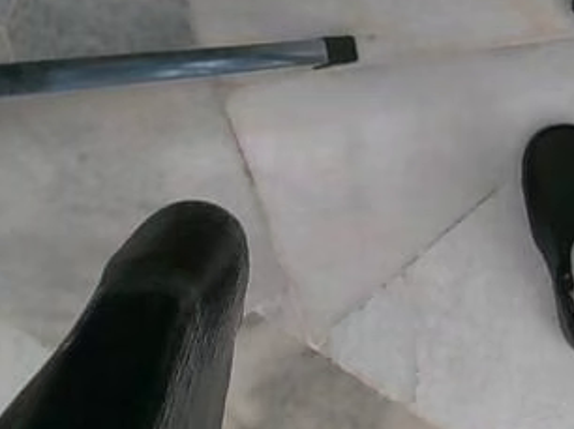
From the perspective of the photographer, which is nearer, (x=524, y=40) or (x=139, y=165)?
(x=524, y=40)

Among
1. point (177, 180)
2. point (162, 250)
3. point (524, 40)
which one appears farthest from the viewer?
point (177, 180)

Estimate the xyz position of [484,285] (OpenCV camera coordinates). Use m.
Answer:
(0.159, 0.057, 0.584)

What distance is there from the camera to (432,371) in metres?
0.600

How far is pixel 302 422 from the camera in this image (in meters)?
0.629

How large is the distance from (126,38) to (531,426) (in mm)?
454

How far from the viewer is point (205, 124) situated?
0.616 m

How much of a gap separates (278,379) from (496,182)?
9.54 inches

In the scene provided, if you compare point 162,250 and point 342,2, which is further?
point 342,2

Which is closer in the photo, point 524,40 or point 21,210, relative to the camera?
point 524,40

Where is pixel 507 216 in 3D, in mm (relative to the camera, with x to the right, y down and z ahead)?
(175, 2, 575)

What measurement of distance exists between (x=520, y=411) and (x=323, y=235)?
0.214m

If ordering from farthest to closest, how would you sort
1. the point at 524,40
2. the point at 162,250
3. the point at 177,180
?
1. the point at 177,180
2. the point at 524,40
3. the point at 162,250

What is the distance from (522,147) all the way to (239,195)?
0.755 feet

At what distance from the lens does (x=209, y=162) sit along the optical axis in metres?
0.619

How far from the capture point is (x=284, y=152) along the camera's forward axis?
60.7 cm

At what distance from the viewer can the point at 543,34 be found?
55.3 centimetres

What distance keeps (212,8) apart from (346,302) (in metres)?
0.260

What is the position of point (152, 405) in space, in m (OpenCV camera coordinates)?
(-0.011, 0.016, 0.063)

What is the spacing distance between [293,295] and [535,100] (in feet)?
0.817

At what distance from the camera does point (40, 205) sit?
65.3 centimetres

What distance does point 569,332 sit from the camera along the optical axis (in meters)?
0.562

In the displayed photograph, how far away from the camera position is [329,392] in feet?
2.038
